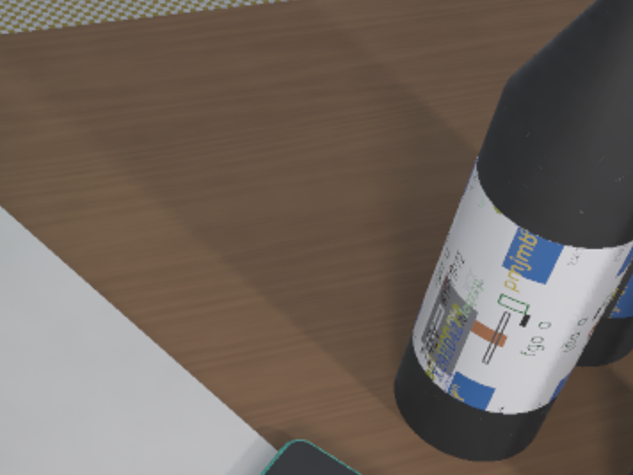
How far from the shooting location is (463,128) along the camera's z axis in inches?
30.92

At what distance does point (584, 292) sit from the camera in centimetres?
51.9

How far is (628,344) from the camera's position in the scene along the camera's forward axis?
659mm

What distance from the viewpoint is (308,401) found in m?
0.608

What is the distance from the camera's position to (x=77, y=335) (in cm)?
60.6

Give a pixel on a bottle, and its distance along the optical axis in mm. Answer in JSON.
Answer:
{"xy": [571, 173], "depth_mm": 474}

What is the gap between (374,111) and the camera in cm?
78.2

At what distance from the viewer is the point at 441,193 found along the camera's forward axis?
0.738m

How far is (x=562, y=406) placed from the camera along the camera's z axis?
2.090 feet
